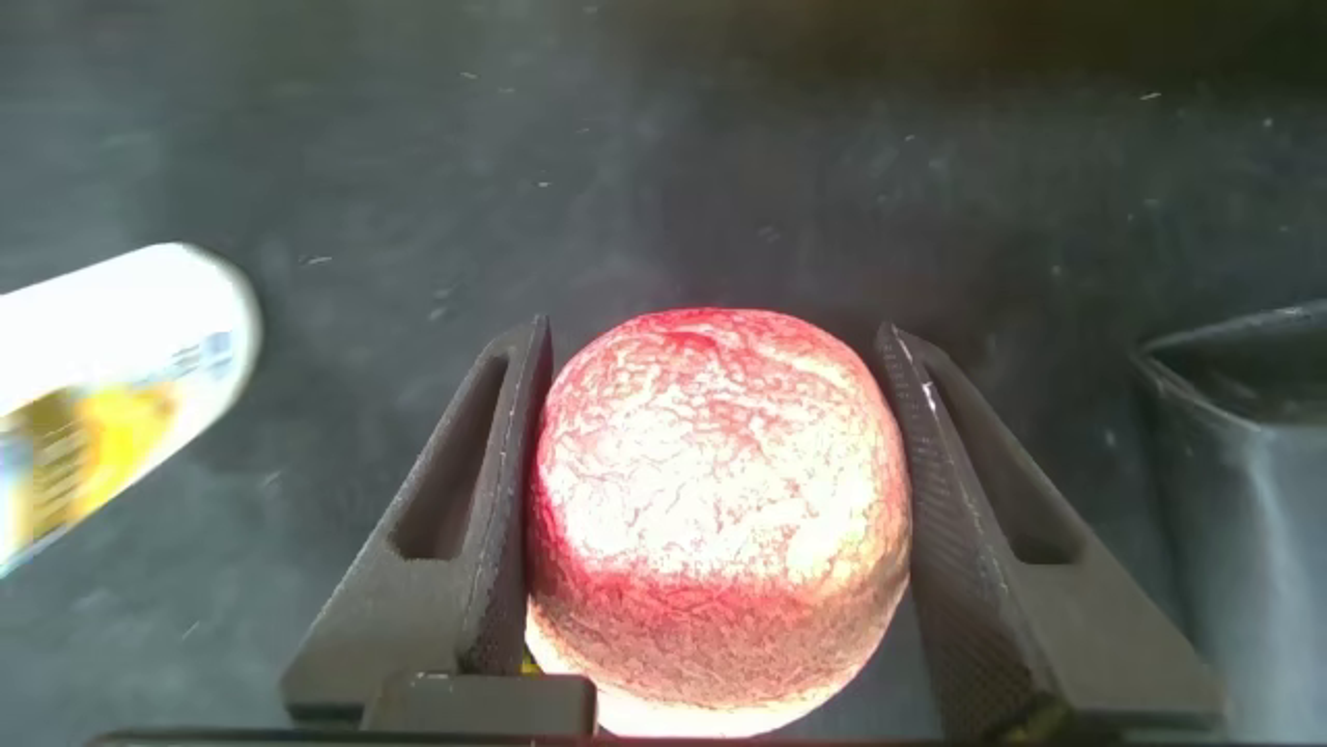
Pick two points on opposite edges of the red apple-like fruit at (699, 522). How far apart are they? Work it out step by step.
Actual size ≈ 5.0 cm
Endpoints: (529, 522), (909, 522)
Apparent size = 909 − 529 = 380 px
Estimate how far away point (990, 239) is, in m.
0.143
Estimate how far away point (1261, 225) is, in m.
0.138
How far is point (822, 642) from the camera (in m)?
0.081
